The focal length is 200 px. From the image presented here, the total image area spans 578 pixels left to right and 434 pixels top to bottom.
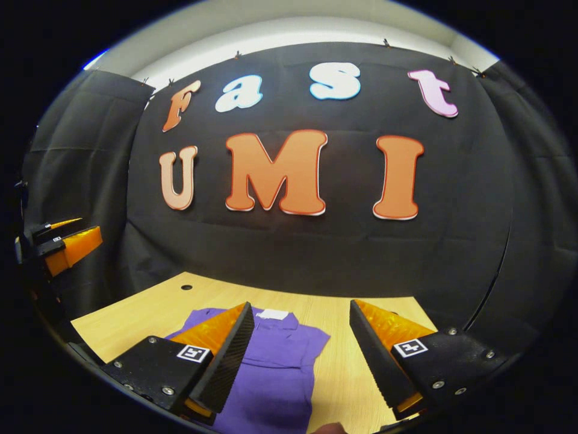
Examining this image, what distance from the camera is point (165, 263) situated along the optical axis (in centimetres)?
87.6

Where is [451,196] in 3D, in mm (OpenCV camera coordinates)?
(541, -84, 478)

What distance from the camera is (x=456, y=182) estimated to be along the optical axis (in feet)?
1.51

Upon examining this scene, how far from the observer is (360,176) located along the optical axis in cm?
54.6

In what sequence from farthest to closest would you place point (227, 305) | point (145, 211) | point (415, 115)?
point (145, 211)
point (227, 305)
point (415, 115)

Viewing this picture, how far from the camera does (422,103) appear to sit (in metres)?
0.43

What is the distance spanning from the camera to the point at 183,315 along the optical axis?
48.7 centimetres

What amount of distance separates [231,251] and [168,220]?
363 millimetres

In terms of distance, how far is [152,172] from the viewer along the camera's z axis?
0.76 m

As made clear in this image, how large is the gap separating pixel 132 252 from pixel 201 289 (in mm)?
549

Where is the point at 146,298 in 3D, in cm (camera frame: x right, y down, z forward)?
(-55.8, 34.7, 53.6)

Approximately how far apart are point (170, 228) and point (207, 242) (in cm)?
22.8

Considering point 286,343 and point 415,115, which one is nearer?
point 286,343

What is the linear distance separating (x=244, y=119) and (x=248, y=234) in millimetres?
475

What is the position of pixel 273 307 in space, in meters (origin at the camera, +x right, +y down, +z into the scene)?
(-0.059, 0.362, 0.623)

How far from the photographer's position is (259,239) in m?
0.69

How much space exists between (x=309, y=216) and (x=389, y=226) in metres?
0.27

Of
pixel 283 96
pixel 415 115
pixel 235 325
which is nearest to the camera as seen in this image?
pixel 235 325

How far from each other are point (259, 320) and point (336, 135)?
687 millimetres

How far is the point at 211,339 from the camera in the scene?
0.276 feet

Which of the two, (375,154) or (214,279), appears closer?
(375,154)

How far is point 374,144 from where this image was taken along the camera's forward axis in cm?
51.0

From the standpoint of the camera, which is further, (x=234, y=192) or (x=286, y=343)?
(x=234, y=192)
